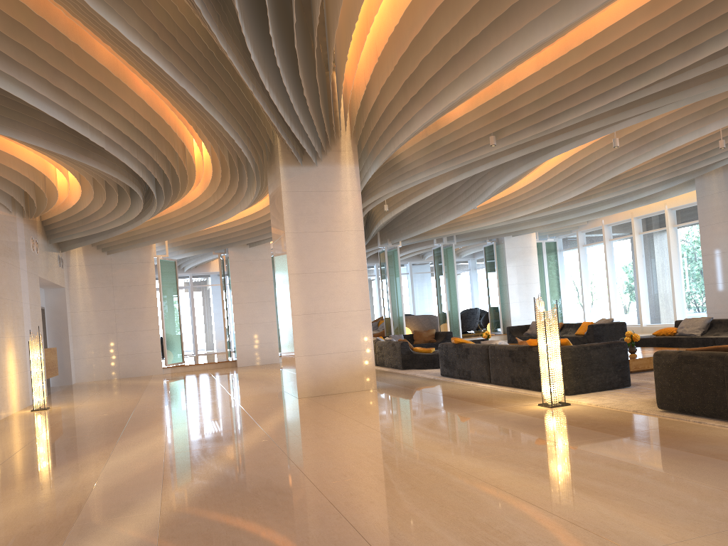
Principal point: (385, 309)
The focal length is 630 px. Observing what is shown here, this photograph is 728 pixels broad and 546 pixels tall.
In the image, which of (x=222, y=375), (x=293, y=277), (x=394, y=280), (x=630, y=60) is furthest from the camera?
(x=394, y=280)

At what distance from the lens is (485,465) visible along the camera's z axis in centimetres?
450

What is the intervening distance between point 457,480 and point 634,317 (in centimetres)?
1709

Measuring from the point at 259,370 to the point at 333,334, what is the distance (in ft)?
24.5

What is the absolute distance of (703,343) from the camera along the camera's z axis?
10.8 metres

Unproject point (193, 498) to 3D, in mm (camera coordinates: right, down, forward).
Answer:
(-1291, 1272, 4238)

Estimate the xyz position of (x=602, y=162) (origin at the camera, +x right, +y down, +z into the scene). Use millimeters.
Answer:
(4144, -2810, 12057)

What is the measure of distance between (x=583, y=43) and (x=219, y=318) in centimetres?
2113

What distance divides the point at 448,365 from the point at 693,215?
10.5 meters

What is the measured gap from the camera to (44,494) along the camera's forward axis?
471 centimetres

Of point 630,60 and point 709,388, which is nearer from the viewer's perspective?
point 709,388

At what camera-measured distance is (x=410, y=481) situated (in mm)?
4221

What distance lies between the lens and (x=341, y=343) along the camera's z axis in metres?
9.73

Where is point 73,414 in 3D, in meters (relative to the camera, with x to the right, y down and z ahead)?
(-4.84, 1.63, 9.76)

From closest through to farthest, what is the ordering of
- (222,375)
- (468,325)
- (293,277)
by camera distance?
1. (293,277)
2. (222,375)
3. (468,325)

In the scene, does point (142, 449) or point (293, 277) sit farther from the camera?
point (293, 277)

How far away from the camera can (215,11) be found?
16.7 feet

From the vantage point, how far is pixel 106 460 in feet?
19.2

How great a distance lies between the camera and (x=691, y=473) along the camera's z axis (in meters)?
3.87

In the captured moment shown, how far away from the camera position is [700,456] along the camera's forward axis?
4.25 metres

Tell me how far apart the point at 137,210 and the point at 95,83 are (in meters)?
5.77

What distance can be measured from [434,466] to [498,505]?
1077mm

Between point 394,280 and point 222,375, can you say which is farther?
point 394,280
